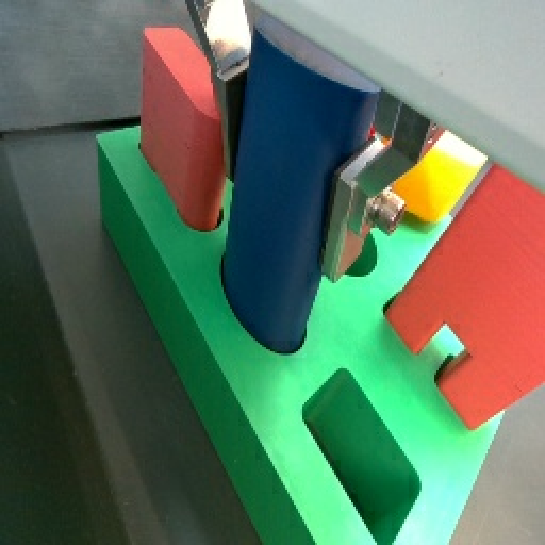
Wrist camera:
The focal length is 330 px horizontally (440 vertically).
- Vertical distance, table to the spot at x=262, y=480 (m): 0.034
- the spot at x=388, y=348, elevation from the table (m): 0.049
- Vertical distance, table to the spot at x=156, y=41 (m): 0.101
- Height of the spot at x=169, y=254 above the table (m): 0.050
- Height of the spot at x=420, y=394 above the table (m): 0.049
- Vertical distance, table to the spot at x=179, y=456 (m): 0.000
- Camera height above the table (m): 0.177
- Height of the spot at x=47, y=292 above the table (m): 0.000
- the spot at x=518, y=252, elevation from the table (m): 0.116
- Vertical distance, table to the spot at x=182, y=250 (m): 0.050
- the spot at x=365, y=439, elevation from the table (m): 0.033
